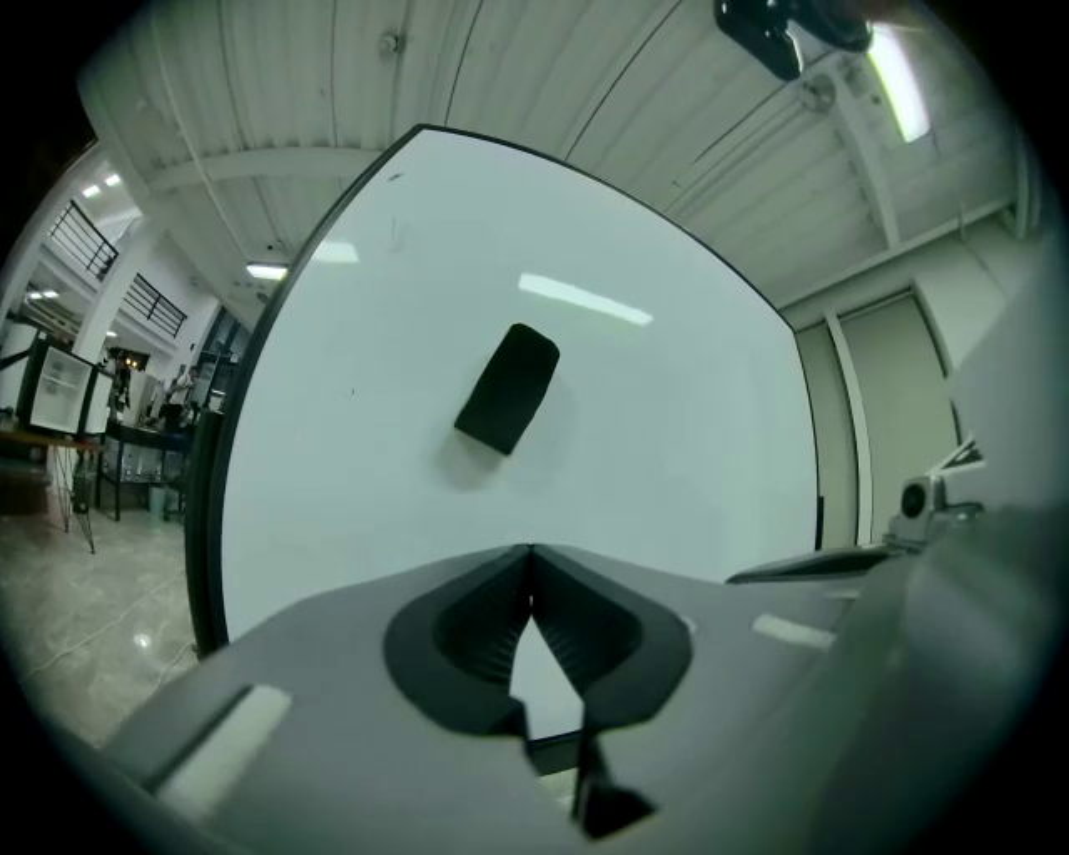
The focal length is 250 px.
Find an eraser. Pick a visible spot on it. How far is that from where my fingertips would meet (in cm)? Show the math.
Where the fingertips would meet: pixel (550, 541), depth ≈ 11.0 cm
Eraser: pixel (510, 389), depth ≈ 19.3 cm
Forward = object depth - fingertip depth = 19.3 - 11.0 = 8.3 cm
Right of the fingertips ≈ -2.6 cm
Down from the fingertips ≈ -8.1 cm
Total distance = sqrt(forward^2 + right^2 + down^2) = sqrt(8.3^2 + (-2.6)^2 + (-8.1)^2) = 11.9 cm
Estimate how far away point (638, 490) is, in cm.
23.7
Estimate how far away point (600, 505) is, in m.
0.217
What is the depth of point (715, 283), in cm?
36.2
